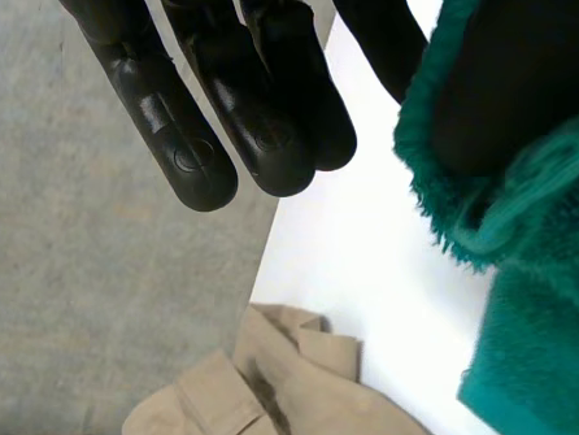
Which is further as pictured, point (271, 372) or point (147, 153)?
point (147, 153)

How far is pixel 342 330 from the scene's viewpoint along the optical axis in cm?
35.3

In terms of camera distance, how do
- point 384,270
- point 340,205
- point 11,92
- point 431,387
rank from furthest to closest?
point 11,92 → point 340,205 → point 384,270 → point 431,387

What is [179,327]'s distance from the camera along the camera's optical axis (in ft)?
1.957

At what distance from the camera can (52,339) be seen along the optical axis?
0.561 metres

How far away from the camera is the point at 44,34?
0.519 m

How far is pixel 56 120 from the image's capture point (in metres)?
0.533

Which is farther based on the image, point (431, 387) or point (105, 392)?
point (105, 392)

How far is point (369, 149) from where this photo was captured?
15.52 inches

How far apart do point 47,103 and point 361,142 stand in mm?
325

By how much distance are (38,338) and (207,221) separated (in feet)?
0.684

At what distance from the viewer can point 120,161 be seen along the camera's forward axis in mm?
555

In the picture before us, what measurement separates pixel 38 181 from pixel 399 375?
0.424 metres

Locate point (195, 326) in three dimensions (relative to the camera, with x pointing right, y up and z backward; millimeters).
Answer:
(-106, -125, -602)

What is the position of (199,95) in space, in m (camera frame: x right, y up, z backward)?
(-0.097, 0.134, -0.567)

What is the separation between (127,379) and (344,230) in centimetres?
33.7

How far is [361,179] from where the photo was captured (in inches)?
15.46

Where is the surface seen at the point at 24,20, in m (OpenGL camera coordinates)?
(-0.256, 0.192, -0.513)

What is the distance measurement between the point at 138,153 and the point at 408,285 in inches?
14.48

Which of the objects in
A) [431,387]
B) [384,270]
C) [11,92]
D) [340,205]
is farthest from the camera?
[11,92]

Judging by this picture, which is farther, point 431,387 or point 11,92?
point 11,92

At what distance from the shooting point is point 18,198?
1.752 feet

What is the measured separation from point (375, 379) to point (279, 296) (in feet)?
0.716
